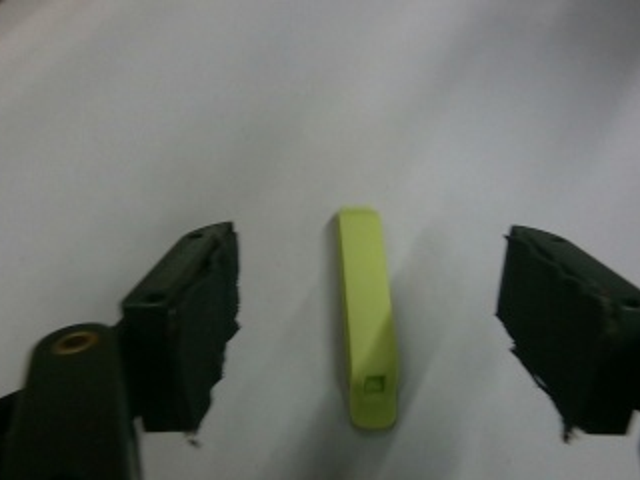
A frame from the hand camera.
Q1. Compute the depth of the small flat yellow-green bar at (367, 321) in camera coordinates.
A1. About 12.2 cm.

Q2. So how far away from us is the point at (521, 59) in this picture?
A2. About 18.1 cm.

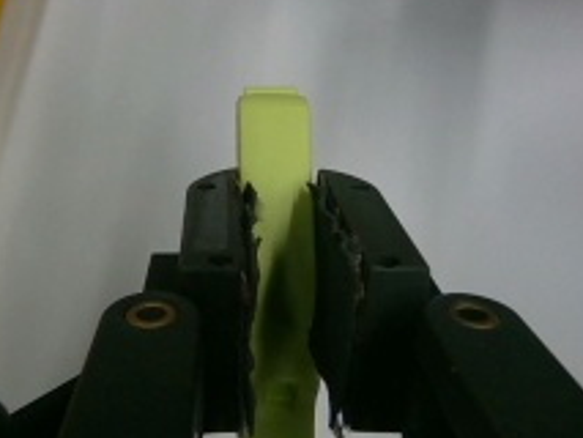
Q3. Compute the depth of the small yellow-green clip at (277, 286) in camera coordinates.
A3. About 9.2 cm.

Q4. So how far away from us is the point at (425, 176) in this picture?
A4. About 26.5 cm.

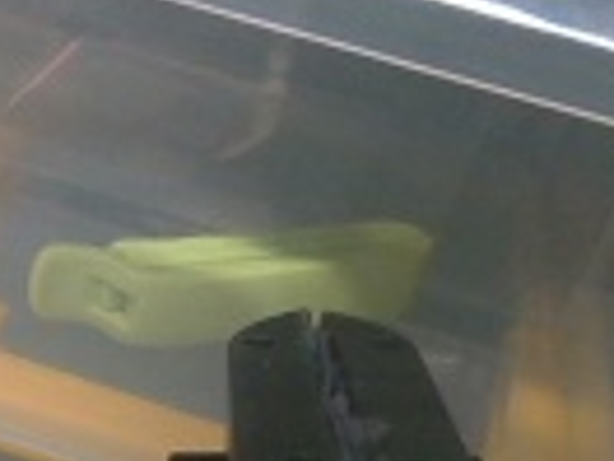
Q5. Compute the depth of the point at (132, 244) in camera coordinates.
A5. About 10.6 cm.

Q6. So how far away from us is the point at (6, 351) in this picture?
A6. About 13.7 cm.

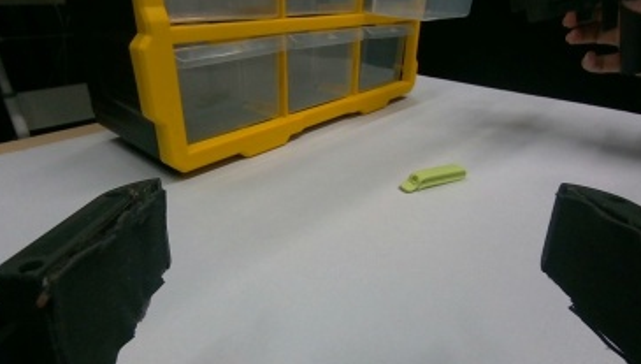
Q7. Compute the depth of the cabinet at (273, 67) in camera coordinates.
A7. About 36.8 cm.

Q8. So how far away from us is the point at (216, 92) in this picture?
A8. About 33.0 cm.

